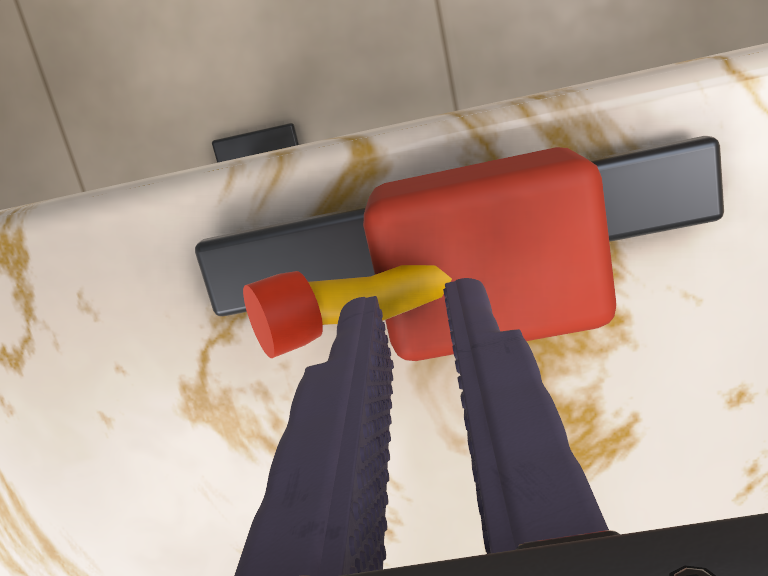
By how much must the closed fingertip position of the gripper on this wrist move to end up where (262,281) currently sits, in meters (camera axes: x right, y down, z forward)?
(-0.051, -0.013, 0.018)

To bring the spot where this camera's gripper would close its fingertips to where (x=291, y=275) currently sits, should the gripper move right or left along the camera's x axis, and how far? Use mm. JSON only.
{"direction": "left", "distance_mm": 41}

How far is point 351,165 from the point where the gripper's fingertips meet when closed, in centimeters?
11.2

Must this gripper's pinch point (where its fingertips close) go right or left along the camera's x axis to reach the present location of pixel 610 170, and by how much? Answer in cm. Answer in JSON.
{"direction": "right", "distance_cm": 8.0}

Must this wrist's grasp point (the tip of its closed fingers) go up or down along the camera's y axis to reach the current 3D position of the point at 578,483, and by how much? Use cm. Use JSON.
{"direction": "down", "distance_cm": 1.8}

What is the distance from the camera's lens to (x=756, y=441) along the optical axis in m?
0.331

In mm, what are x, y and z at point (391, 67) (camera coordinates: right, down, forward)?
(11, -325, 1006)

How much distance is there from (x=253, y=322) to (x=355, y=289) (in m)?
0.041

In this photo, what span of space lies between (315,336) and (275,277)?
0.024 metres

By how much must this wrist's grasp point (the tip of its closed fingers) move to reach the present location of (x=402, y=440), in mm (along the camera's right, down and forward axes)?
(-1, 64, 130)

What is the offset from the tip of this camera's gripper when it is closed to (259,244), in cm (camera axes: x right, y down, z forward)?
(-6.3, -3.0, 8.0)

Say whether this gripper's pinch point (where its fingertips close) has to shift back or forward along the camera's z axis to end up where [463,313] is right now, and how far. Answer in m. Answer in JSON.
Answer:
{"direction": "back", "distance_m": 0.033}

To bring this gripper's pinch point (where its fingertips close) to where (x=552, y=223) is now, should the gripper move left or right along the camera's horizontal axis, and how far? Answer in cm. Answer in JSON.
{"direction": "right", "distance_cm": 4.4}

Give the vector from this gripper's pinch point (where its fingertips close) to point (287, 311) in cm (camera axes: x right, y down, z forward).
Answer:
(-4.1, -0.4, 1.2)

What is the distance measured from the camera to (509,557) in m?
0.074

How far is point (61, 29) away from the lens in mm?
1006

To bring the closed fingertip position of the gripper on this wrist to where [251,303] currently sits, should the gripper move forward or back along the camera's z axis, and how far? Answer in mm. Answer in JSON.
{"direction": "forward", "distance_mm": 21}

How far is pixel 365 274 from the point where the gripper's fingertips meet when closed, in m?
0.086

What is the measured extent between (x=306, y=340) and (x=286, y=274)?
0.023 metres

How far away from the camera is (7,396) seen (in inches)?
13.32
